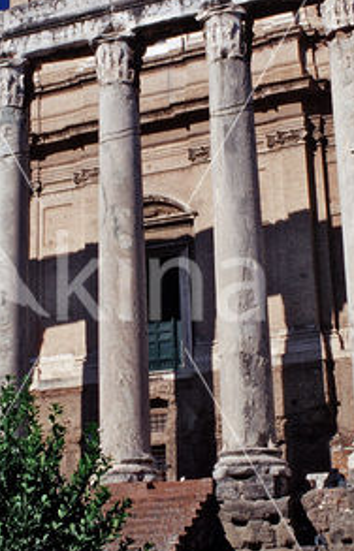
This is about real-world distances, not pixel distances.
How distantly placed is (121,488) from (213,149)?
758 cm

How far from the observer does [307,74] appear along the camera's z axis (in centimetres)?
2896

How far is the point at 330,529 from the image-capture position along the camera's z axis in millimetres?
20142

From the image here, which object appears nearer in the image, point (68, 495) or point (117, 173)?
point (68, 495)

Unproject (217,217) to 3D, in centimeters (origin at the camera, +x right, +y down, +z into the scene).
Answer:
(87, -127, 2344)

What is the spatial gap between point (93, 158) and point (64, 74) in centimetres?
315

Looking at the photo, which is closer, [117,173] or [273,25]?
[117,173]

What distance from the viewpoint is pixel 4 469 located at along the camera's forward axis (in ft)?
34.6

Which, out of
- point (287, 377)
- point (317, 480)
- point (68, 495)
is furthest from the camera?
point (287, 377)

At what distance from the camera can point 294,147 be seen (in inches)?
1128

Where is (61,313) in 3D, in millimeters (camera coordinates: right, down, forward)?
(-3257, 1059, 30140)

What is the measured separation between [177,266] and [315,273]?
3970 mm

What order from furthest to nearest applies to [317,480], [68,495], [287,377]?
[287,377], [317,480], [68,495]

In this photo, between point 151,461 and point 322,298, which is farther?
point 322,298

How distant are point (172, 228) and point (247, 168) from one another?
6.52 m

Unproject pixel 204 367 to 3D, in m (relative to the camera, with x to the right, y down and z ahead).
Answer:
(0.70, 2.38, 27.80)

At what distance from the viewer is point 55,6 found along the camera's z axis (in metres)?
26.2

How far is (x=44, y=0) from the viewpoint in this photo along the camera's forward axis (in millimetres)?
26418

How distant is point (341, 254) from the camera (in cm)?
2775

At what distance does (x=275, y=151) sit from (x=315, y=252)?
121 inches

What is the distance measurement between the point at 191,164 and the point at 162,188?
1046 millimetres

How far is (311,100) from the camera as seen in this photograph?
28896 mm

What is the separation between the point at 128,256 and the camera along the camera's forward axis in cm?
2370
